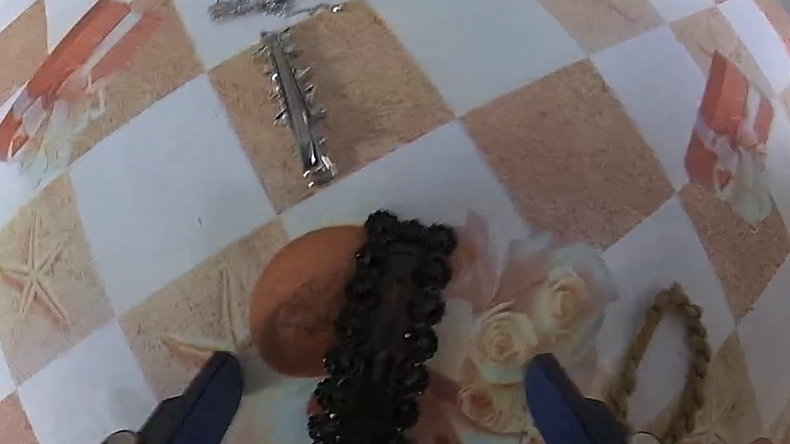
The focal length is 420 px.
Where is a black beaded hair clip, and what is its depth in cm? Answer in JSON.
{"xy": [377, 376], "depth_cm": 11.2}
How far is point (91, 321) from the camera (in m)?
0.117
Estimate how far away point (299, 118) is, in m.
0.130
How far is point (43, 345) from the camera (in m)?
0.114
